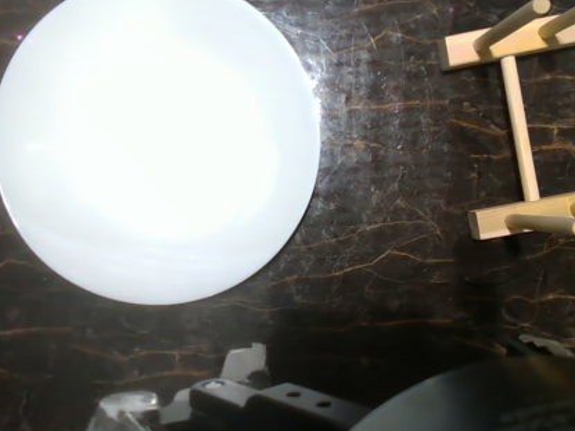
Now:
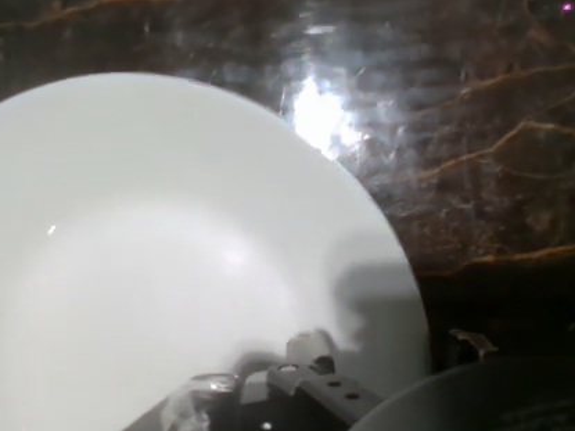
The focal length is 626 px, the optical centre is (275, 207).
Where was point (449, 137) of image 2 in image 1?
[344, 36]
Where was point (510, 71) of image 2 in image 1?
[381, 1]
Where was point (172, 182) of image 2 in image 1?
[188, 42]
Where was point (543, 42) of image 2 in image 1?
out of view
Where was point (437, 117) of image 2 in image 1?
[339, 23]
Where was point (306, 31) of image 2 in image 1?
out of view
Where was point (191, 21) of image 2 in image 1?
out of view
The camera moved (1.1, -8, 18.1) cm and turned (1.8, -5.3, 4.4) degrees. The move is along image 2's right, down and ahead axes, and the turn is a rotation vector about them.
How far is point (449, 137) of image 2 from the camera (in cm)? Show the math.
Same point in image 1: (344, 36)
Lens distortion: small
Corrected for the turn = (344, 36) rotated by (-1.8, 5.3, -4.4) degrees = (390, 48)
Disparity in y = 48 - 137 = -89 px
Pixels from centre = 48 - 207 = -159 px
Depth = (focal length * move down - pixels from centre * move ahead) / disparity = (626 * (-8) - (-159) * 18.1) / (-89) = (-5008 - (-2877.9)) / (-89) = -2130.1 / (-89) = 23.9 cm
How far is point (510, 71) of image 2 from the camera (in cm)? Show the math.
Same point in image 1: (381, 1)
Lens distortion: small
Corrected for the turn = (381, 1) rotated by (-1.8, 5.3, -4.4) degrees = (425, 9)
Disparity in x = 425 - 510 = -85 px
Pixels from centre = 425 - 275 = 150 px
Depth = (focal length * move right - pixels from centre * move ahead) / disparity = (626 * 1.1 - 150 * 18.1) / (-85) = (688.6 - 2715) / (-85) = -2026.4 / (-85) = 23.8 cm
